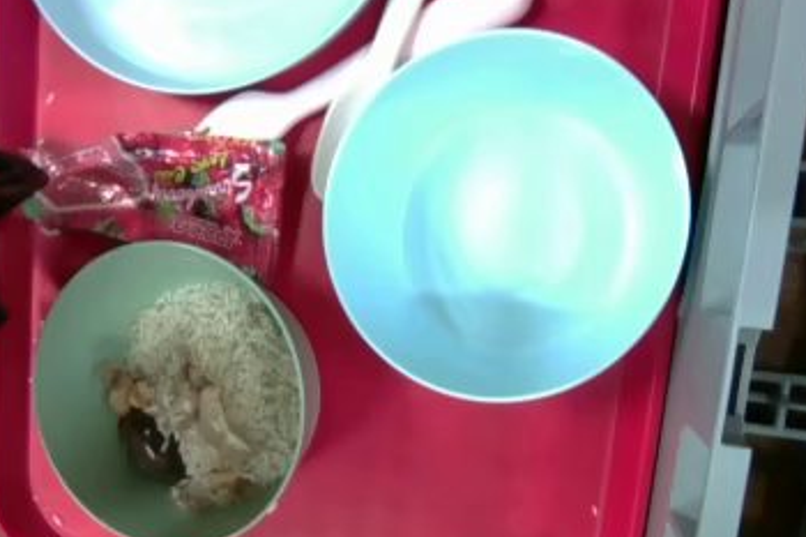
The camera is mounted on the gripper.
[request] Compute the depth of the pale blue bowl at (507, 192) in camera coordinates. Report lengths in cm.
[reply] It's 28.5 centimeters away.
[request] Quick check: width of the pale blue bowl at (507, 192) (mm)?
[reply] That'd be about 119 millimeters.
